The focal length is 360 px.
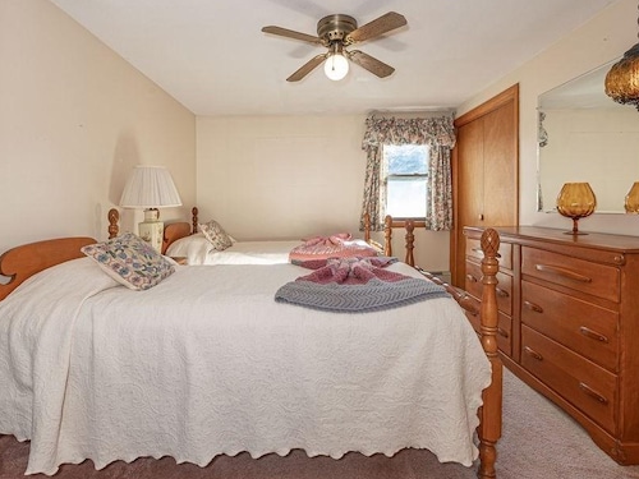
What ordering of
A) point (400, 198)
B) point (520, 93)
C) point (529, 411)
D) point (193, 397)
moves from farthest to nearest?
point (400, 198) > point (520, 93) > point (529, 411) > point (193, 397)

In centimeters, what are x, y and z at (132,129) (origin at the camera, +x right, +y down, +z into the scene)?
(-165, -97, 313)

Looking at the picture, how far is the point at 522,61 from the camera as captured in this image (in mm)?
3181

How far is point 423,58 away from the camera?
307 centimetres

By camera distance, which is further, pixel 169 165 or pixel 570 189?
pixel 169 165

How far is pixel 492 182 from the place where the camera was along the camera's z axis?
12.8 feet

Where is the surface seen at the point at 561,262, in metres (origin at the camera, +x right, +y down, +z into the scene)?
(1.39, 0.13, 2.08)

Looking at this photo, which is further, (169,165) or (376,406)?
(169,165)

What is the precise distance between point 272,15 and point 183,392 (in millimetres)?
2289

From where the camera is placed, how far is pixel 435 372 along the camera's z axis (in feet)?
4.83

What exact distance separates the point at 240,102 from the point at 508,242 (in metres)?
3.28

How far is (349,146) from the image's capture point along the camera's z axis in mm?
4867

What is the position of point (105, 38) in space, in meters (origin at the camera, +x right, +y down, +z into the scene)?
(-1.60, -1.50, 2.65)

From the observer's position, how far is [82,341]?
1.50 metres

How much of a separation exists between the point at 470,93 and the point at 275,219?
9.32ft

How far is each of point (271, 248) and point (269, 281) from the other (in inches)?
69.9

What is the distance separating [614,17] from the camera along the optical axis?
2276 mm

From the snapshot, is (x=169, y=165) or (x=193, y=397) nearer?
(x=193, y=397)

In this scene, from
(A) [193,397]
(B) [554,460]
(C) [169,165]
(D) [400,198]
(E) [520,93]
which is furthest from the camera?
(D) [400,198]

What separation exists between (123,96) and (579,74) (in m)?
3.54

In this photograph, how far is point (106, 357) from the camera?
1481 millimetres

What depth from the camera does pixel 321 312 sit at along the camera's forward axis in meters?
1.53

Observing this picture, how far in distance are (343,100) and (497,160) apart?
5.98ft
